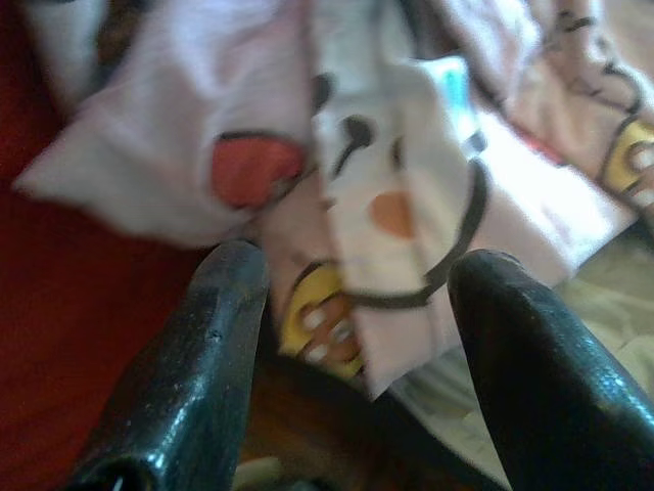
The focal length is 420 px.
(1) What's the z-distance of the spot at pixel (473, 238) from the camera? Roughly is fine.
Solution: Close to 220 mm.
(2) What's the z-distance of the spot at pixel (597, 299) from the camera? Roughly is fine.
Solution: Close to 259 mm.
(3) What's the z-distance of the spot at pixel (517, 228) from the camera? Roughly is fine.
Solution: Close to 221 mm.
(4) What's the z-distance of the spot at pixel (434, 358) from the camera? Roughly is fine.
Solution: Close to 240 mm.
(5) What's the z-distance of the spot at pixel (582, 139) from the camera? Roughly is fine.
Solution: Close to 256 mm.
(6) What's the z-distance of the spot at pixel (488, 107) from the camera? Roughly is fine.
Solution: Close to 245 mm.
